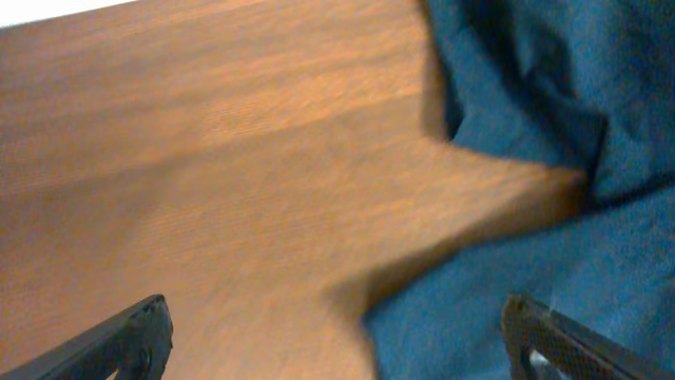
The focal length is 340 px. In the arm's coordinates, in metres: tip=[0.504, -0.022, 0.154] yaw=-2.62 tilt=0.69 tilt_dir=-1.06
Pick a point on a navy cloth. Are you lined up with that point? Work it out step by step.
Navy cloth: at (559, 67)
Spot straight below the gripper: (335, 287)
Offset right in the image: about 0.164 m
Offset up in the image: about 0.158 m
Image right, in the arm's axes = (cos(yaw), sin(yaw)) = (cos(-2.62), sin(-2.62)) = (-0.867, -0.498)
Image up, in the arm's axes = (-sin(yaw), cos(yaw)) = (0.498, -0.867)
Move = offset right * image right + offset up * image up = 0.164 * (-0.867, -0.498) + 0.158 * (0.498, -0.867) = (-0.064, -0.219) m
Target = tip + move = (0.504, -0.022) + (-0.064, -0.219) = (0.440, -0.241) m
Distance to move = sqrt((-0.064)^2 + (-0.219)^2) = 0.228 m
Lined up (within 0.02 m)? 0.228 >= 0.02, so no
